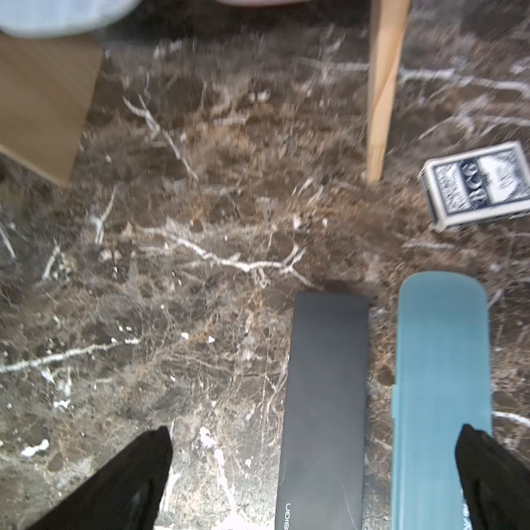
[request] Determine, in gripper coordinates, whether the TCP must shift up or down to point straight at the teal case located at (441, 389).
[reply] down
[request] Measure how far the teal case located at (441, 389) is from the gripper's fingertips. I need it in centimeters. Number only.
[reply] 19.5
